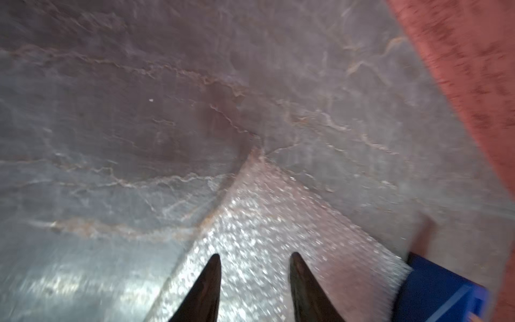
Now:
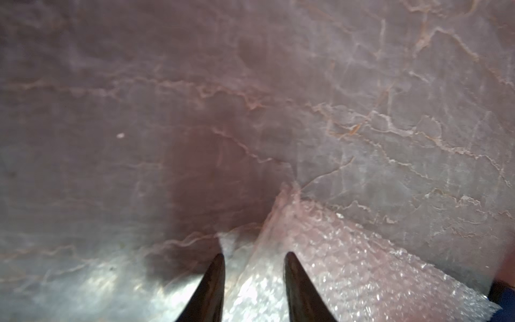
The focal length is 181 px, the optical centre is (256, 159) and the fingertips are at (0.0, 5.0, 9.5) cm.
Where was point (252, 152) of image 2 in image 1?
[234, 125]
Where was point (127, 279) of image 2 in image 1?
[144, 198]
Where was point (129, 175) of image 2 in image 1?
[153, 126]
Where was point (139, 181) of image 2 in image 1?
[159, 132]
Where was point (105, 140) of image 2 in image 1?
[141, 101]
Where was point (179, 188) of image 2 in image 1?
[184, 141]
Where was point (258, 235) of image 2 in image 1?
[234, 181]
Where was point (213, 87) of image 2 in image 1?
[212, 79]
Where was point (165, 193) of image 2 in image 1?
[175, 143]
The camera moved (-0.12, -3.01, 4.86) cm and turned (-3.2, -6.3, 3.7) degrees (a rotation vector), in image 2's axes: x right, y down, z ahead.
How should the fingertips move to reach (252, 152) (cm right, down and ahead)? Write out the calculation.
Same point in image 1: (234, 125)
Lens distortion: small
Without the rotation = (234, 125) rotated by (3.2, 6.3, -3.7) degrees = (251, 116)
Shift in y = 116 − 152 = -36 px
Pixels from centre = 116 − 159 = -43 px
Depth = (focal length × move down − pixels from centre × move ahead) ÷ shift = (181 × (-3.01) − (-43) × 4.86) ÷ (-36) = (-544.81 − (-208.98)) ÷ (-36) = -335.83 ÷ (-36) = 9.3 cm
Right of the camera = (x − centre x) × depth ÷ focal length = (252 − 256) × 9.3 ÷ 181 = -0.2 cm
Down from the camera = (y − centre y) × depth ÷ focal length = (152 − 159) × 9.3 ÷ 181 = -0.4 cm
From the fingertips = (right, down, depth) − fingertips = (-0.2, -0.4, 9.3) − (0.0, 5.0, 9.5) = (-0.2, -5.4, -0.2) cm
Is that point where the fingertips would close? no
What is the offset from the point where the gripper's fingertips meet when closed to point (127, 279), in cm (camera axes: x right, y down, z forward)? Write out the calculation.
Same point in image 1: (144, 198)
Lens distortion: small
Without the rotation = (144, 198) rotated by (3.2, 6.3, -3.7) degrees = (173, 192)
Shift in y = 192 − 279 = -87 px
Pixels from centre = 192 − 159 = 33 px
Depth = (focal length × move down − pixels from centre × move ahead) ÷ shift = (181 × (-3.01) − 33 × 4.86) ÷ (-87) = (-544.81 − 160.38) ÷ (-87) = -705.19 ÷ (-87) = 8.1 cm
Right of the camera ≈ -5.8 cm
Down from the camera ≈ 5.1 cm
From the fingertips = (right, down, depth) − fingertips = (-5.8, 5.1, 8.1) − (0.0, 5.0, 9.5) = (-5.8, 0.1, -1.4) cm
Is that point where the fingertips would close? no
